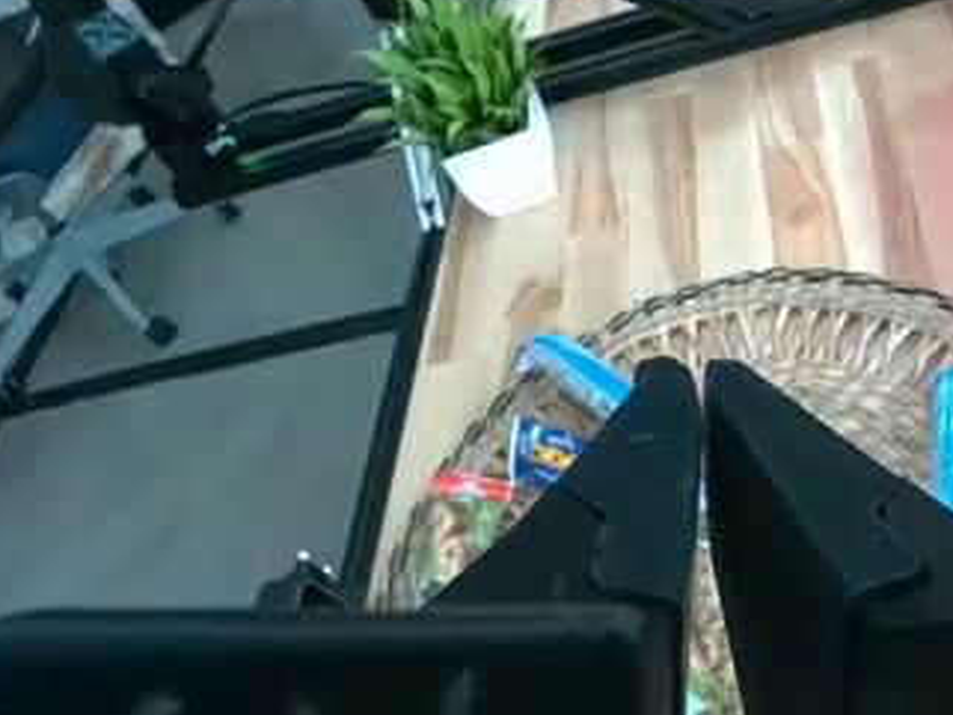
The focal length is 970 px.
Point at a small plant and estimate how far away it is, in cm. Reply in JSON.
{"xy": [455, 57], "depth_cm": 59.5}
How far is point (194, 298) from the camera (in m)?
2.179
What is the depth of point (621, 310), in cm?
58.1
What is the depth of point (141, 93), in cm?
73.1
